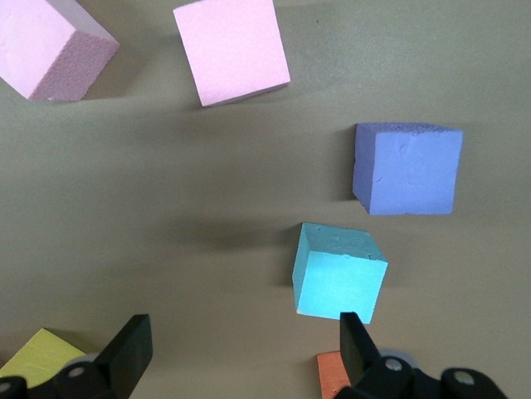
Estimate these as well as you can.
Query: Which side of the orange block near (333, 373), right or left in the camera view, faces away from the yellow block near (43, 357)?
Result: right
Query: Working rightmost-first in the camera view, which should be grasped before the other, the yellow block near (43, 357) or the light blue block near (340, 268)?
Result: the light blue block
